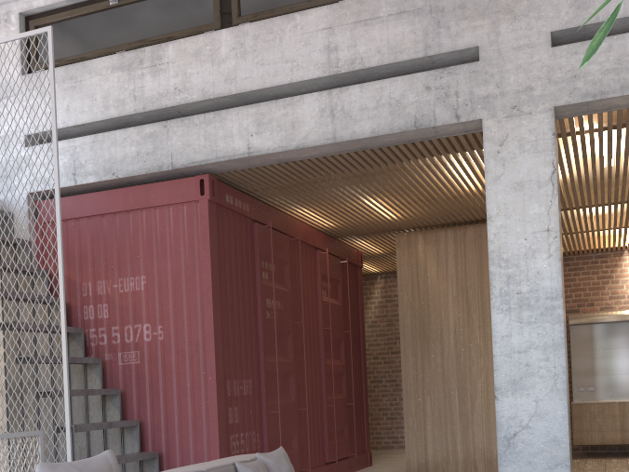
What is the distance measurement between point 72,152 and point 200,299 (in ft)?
6.29

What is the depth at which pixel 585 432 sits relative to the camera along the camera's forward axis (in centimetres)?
1225

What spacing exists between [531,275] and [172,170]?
3289 millimetres

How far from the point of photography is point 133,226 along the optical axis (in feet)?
25.2

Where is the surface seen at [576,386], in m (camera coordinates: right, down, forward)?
(4.20, 2.40, 13.02)

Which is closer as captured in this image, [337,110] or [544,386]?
[544,386]

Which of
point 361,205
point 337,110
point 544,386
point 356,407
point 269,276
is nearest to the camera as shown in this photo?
point 544,386

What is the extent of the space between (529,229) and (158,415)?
3603mm

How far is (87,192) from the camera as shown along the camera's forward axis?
8.09 metres

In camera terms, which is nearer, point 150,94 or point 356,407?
point 150,94

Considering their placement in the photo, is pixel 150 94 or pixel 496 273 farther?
pixel 150 94

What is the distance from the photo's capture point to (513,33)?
6.63 m

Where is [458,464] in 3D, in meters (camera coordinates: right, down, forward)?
(1.82, 2.83, 9.98)

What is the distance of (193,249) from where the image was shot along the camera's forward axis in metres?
7.42

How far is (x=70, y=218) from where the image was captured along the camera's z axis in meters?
7.90

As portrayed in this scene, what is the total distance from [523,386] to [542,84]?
2265mm

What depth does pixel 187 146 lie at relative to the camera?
24.5 feet

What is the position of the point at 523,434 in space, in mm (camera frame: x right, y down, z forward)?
(1590, 1488, 6083)

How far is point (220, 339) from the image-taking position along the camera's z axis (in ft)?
24.0

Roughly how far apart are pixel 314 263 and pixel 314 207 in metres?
0.97

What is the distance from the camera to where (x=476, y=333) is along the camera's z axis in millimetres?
10184

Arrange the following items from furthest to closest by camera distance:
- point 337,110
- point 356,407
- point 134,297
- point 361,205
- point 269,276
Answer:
point 356,407
point 361,205
point 269,276
point 134,297
point 337,110

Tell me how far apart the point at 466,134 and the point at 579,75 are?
973mm
